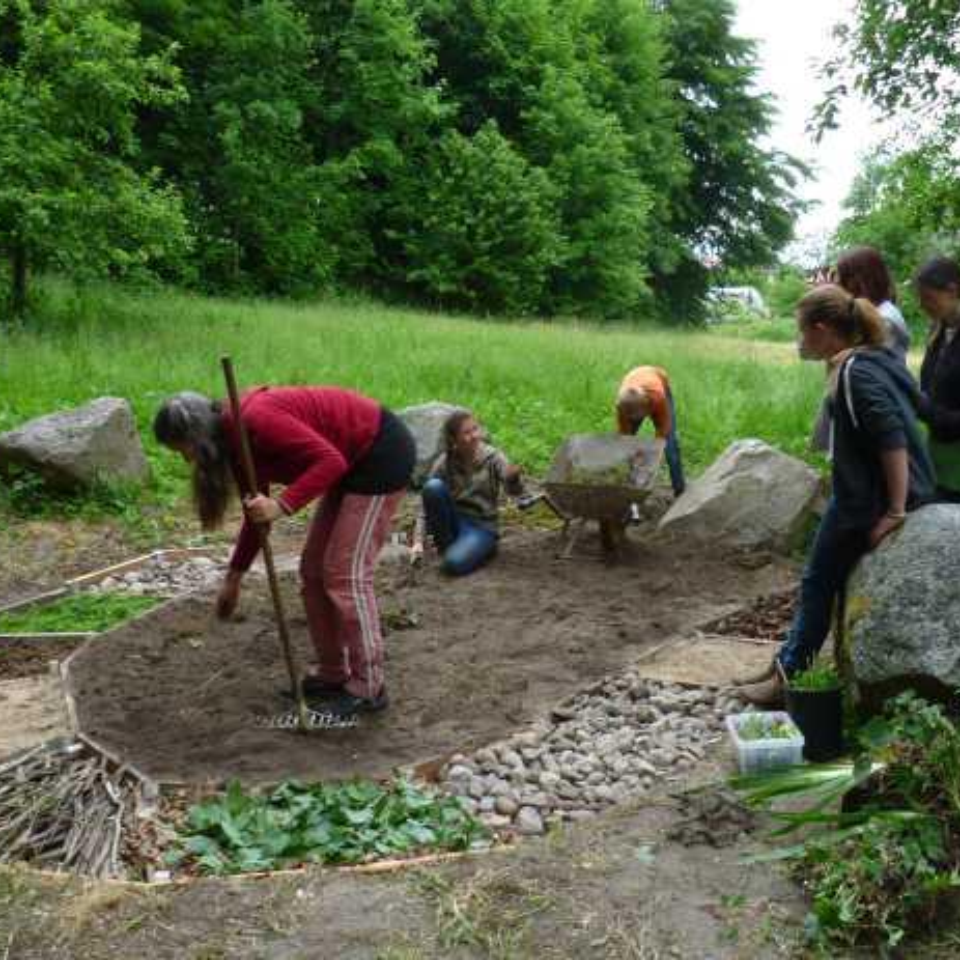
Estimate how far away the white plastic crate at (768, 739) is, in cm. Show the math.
Edges: (729, 740), (803, 740)
Physical span ≈ 24.9 cm
Apparent span = 803 − 729 = 74 px
Focal length ≈ 1120 px
Depth = focal length × physical span / apparent span = 1120 × 24.9 / 74 = 376.9 cm
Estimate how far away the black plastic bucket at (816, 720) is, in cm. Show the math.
Edges: (816, 689), (816, 763)
Physical span ≈ 25.5 cm
Apparent span = 763 − 689 = 74 px
Depth = focal length × physical span / apparent span = 1120 × 25.5 / 74 = 385.9 cm
